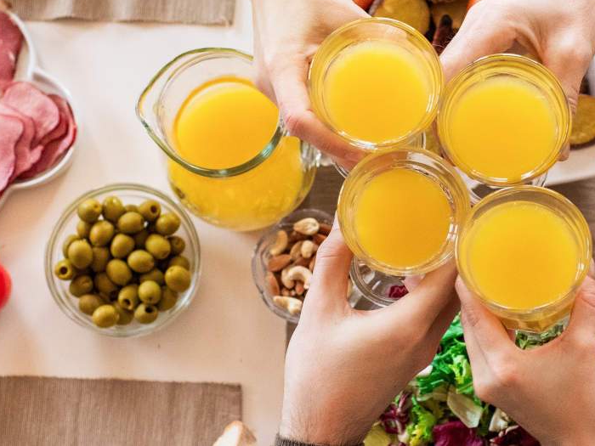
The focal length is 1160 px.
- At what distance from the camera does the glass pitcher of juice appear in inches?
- 35.1 inches
